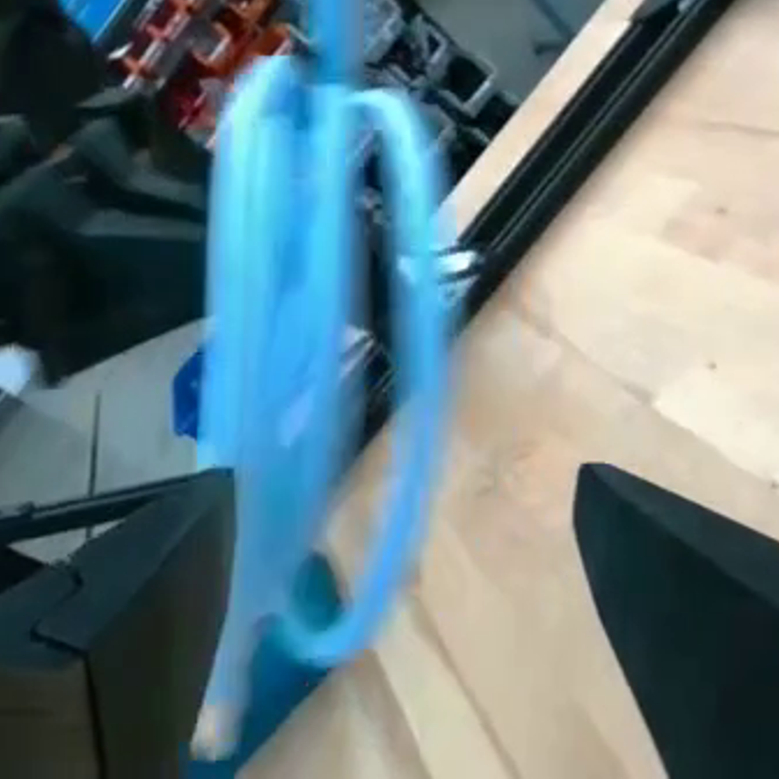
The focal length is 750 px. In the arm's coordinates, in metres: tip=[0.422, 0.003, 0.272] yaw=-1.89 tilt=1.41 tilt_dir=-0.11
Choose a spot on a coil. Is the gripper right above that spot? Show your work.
Coil: pixel (325, 293)
Spot straight below the gripper: right of the picture
Gap right in the picture ≈ 0.001 m
Gap up in the picture ≈ 0.037 m
Picture right, in the arm's axes = (cos(yaw), sin(yaw)) = (cos(-1.89), sin(-1.89)) = (-0.314, -0.949)
Picture up, in the arm's axes = (-sin(yaw), cos(yaw)) = (0.949, -0.314)
Move = gap right * picture right + gap up * picture up = 0.001 * (-0.314, -0.949) + 0.037 * (0.949, -0.314) = (0.035, -0.013) m
Goal = tip + move = (0.422, 0.003) + (0.035, -0.013) = (0.457, -0.010) m
Distance to move = sqrt(0.035^2 + (-0.013)^2) = 0.037 m
Lined up (within 0.02 m)? 0.037 >= 0.02, so no
